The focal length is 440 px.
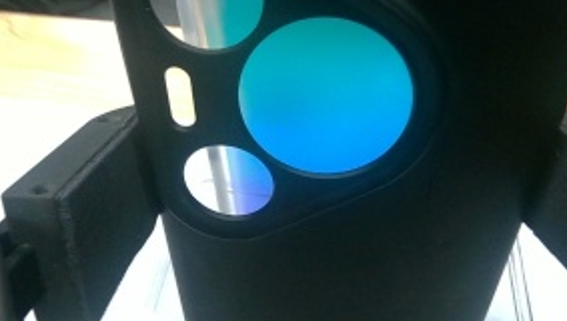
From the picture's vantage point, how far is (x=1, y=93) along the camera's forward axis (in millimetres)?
305

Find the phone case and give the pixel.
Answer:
(359, 145)

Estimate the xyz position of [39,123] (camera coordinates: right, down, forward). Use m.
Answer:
(-0.141, -0.022, 0.256)

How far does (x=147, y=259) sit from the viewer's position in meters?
0.201

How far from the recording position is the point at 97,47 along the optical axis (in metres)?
0.324

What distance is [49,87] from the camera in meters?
0.304

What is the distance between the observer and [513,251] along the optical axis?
18.8 cm

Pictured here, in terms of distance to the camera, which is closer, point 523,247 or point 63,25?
point 523,247

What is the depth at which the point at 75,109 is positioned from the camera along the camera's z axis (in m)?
0.259

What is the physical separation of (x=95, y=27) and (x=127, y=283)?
226mm

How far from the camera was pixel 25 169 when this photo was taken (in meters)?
0.237

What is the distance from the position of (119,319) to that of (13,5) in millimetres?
1430

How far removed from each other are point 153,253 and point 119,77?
0.499ft

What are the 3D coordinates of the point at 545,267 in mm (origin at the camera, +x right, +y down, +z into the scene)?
(111, 45, 181)

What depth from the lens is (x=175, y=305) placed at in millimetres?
188

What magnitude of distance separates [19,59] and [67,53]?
0.117ft
